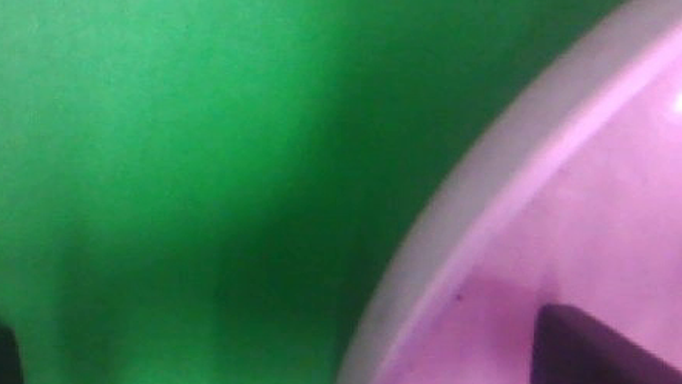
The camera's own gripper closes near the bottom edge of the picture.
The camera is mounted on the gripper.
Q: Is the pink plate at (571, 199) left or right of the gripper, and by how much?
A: 4.4 centimetres right.
